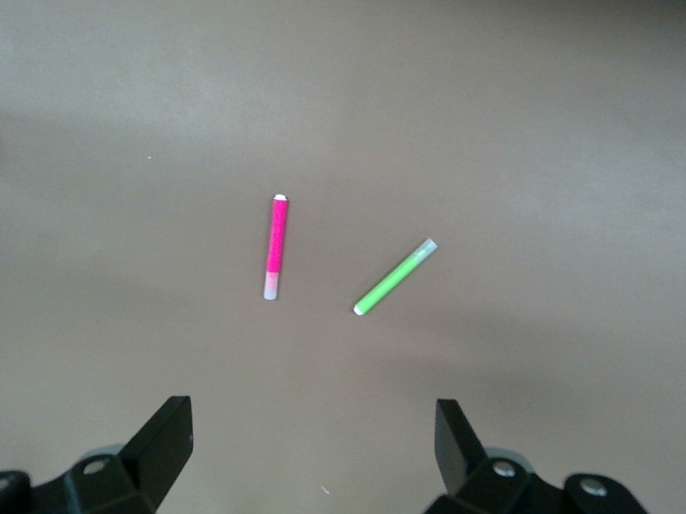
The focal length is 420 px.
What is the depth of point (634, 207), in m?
0.510
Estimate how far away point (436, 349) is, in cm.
54.5
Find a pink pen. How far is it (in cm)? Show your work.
Location: (280, 206)
Edges: (270, 299), (281, 194)
Apparent size = sqrt((281 - 270)^2 + (299 - 194)^2) = 106 px
Actual size ≈ 13.6 cm
Depth = focal length * actual size / apparent size = 420 * 13.6 / 106 = 53.9 cm
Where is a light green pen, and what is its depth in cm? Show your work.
Location: (366, 304)
Edges: (355, 313), (433, 241)
Apparent size = sqrt((433 - 355)^2 + (313 - 241)^2) = 106 px
Actual size ≈ 13.4 cm
Depth = focal length * actual size / apparent size = 420 * 13.4 / 106 = 53.1 cm
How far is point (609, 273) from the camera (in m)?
0.524
